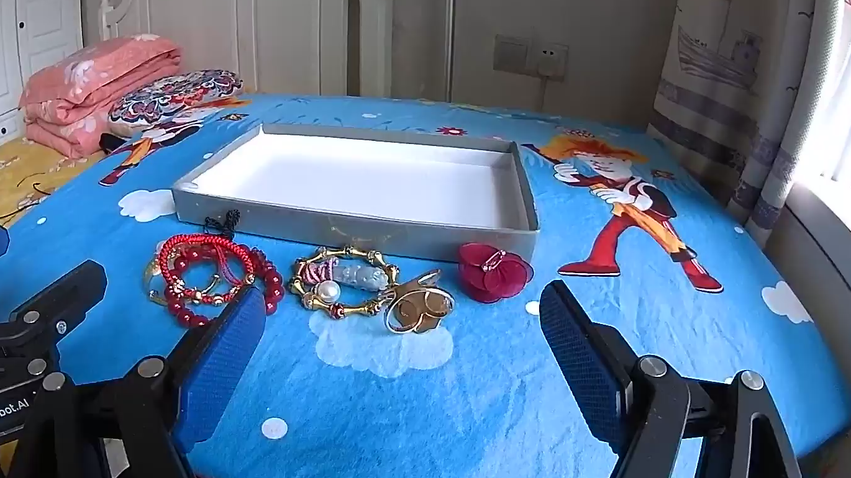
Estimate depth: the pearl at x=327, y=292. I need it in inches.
8.9 in
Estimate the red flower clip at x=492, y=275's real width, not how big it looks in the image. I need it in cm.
4.3 cm
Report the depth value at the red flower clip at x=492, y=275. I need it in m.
0.226 m
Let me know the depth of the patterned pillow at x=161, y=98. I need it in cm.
74.9 cm
